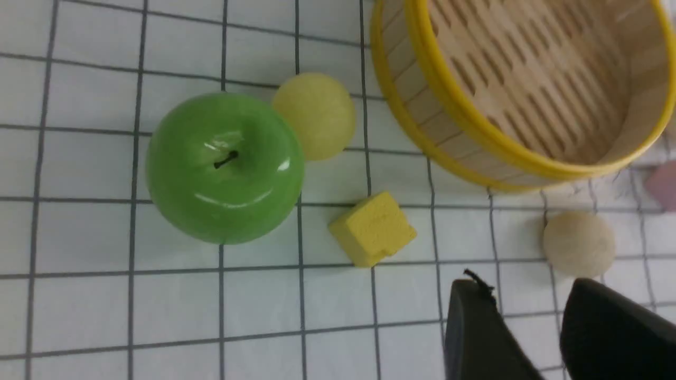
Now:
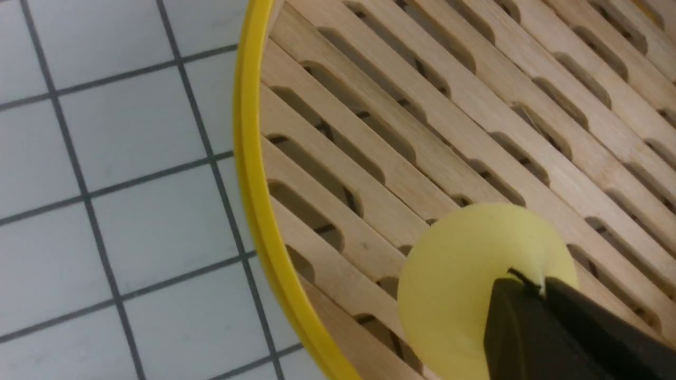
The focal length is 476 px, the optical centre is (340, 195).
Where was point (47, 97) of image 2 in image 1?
out of view
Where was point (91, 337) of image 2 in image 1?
[274, 39]
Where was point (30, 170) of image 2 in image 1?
out of view
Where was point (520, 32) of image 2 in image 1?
out of view
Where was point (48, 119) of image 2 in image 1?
out of view
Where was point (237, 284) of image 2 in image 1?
[353, 48]
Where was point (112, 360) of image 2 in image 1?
[281, 56]
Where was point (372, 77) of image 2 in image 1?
out of view
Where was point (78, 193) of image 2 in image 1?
out of view
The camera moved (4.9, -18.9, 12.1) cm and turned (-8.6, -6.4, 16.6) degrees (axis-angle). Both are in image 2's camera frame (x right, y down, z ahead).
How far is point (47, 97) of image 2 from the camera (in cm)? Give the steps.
Same point in image 1: out of view, so can't triangulate
Estimated depth ≈ 18.4 cm
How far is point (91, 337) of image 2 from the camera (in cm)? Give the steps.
Same point in image 1: (274, 39)
Lens distortion: small
Without the rotation = (274, 39) rotated by (8.6, 6.4, -16.6) degrees = (270, -21)
Disparity in y = -21 - 337 = -358 px
Pixels from centre = -21 - 195 = -216 px
Depth = (focal length × move down - pixels from centre × move ahead) / disparity = (476 × (-18.9) - (-216) × 12.1) / (-358) = (-8996.4 - (-2613.6)) / (-358) = -6382.8 / (-358) = 17.8 cm
